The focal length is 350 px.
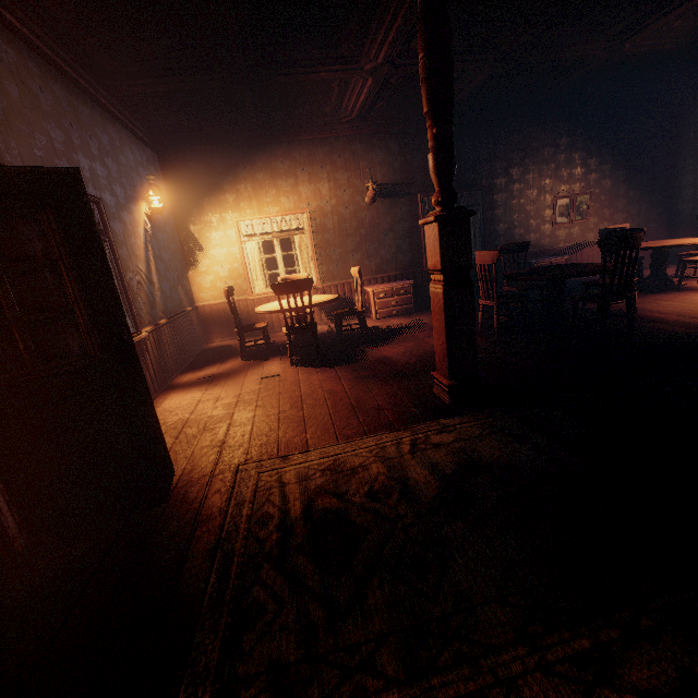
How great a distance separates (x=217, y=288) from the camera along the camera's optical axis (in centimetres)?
741

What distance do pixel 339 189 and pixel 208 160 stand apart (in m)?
2.62

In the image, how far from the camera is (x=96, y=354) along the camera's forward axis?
2.35 metres

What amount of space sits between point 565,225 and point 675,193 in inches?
122

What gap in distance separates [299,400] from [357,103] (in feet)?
18.0

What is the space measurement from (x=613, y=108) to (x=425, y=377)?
8.82 meters

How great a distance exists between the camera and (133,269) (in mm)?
4703

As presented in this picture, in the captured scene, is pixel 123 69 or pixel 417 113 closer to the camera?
pixel 123 69

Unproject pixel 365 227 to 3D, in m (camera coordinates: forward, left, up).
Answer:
(7.65, -0.37, 2.67)

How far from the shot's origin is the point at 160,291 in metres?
5.55

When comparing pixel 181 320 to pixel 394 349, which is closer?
pixel 394 349

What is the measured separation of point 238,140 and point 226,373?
185 inches

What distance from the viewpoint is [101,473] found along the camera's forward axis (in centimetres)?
244

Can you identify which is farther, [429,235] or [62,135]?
[62,135]

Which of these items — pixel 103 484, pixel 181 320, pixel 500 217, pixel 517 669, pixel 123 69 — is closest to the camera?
pixel 517 669

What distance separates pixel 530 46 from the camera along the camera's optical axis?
5.09m

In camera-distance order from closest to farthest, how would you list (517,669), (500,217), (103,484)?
(517,669), (103,484), (500,217)

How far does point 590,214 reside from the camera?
8492mm

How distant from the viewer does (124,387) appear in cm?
246

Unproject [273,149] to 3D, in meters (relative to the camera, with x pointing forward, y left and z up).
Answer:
(6.98, 1.52, 3.98)

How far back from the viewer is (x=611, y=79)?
677cm

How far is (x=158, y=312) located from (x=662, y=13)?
821cm

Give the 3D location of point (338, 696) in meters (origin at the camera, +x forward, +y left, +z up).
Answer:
(1.19, 0.04, -1.18)
